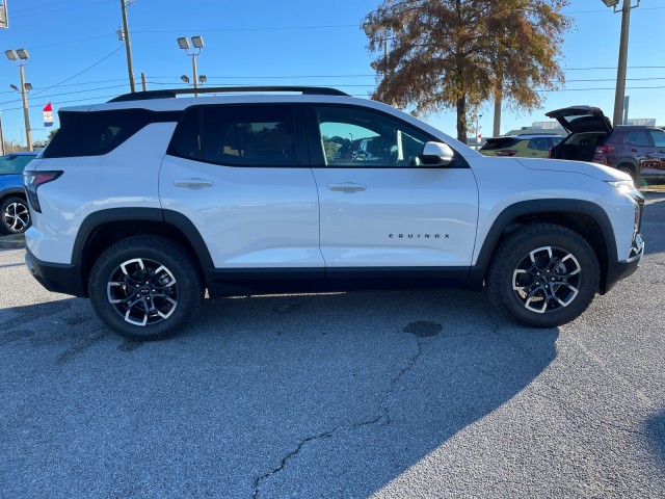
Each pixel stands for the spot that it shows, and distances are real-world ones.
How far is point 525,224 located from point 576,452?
6.75ft

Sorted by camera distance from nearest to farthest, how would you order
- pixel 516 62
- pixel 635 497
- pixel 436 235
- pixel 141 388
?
1. pixel 635 497
2. pixel 141 388
3. pixel 436 235
4. pixel 516 62

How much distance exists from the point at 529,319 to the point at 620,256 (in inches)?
34.2

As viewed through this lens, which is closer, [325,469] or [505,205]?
[325,469]

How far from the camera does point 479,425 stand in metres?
2.67

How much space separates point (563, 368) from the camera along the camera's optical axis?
3303 mm

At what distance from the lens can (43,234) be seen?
12.5 ft

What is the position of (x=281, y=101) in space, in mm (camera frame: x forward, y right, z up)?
(3898, -416, 1198)

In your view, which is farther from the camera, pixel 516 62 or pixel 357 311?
pixel 516 62

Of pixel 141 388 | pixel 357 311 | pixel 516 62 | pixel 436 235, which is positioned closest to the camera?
pixel 141 388

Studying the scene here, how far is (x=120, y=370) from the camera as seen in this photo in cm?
346

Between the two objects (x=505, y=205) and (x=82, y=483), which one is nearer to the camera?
(x=82, y=483)

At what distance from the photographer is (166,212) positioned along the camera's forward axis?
3.69 m

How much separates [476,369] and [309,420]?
4.16 feet

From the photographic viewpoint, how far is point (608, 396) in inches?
115

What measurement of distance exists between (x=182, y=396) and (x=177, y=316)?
95cm

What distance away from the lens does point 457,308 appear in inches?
181

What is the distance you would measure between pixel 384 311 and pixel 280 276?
1.25 metres

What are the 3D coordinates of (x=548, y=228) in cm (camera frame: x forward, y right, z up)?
(382, 171, 17)

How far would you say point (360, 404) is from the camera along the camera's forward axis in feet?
9.57

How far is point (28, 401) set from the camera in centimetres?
305

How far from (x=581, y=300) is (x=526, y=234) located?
2.33 ft

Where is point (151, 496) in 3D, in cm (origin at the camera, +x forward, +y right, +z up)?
(219, -82, -112)
